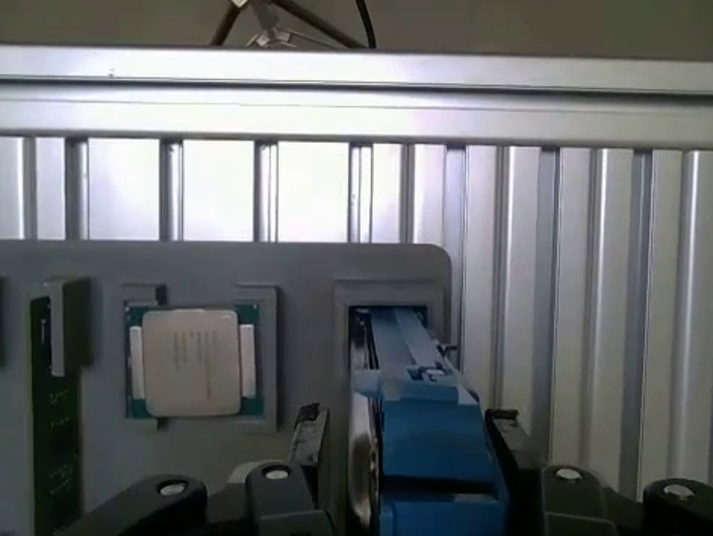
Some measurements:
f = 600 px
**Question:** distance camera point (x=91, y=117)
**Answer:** Depth: 24.8cm.

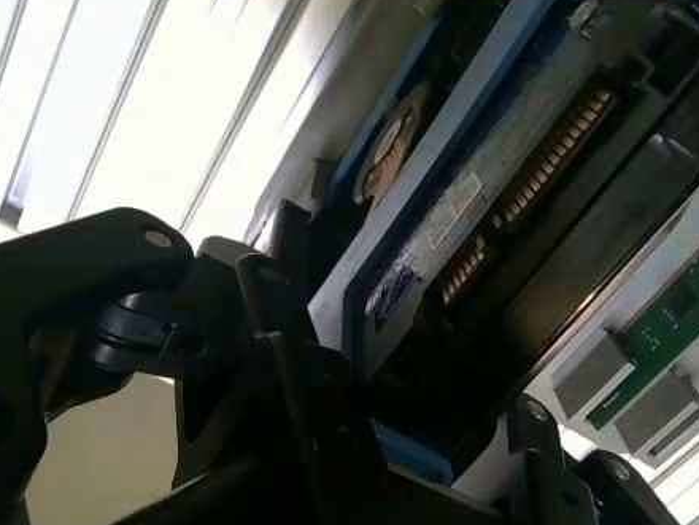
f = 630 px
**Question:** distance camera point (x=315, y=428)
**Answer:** Depth: 8.1cm.

